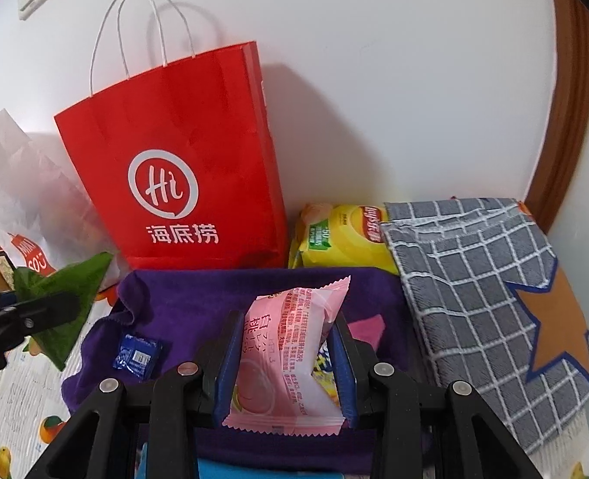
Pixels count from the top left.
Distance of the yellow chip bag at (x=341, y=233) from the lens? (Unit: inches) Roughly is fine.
The camera is 13 in from the yellow chip bag at (x=341, y=233).
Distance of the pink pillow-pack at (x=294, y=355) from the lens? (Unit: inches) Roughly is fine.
The camera is 4 in from the pink pillow-pack at (x=294, y=355).
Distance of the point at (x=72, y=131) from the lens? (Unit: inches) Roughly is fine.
The camera is 7 in from the point at (x=72, y=131).
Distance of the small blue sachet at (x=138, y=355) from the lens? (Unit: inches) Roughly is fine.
The camera is 9 in from the small blue sachet at (x=138, y=355).
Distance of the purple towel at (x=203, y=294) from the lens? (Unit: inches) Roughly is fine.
The camera is 12 in from the purple towel at (x=203, y=294).
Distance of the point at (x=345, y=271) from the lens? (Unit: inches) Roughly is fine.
The camera is 12 in from the point at (x=345, y=271).
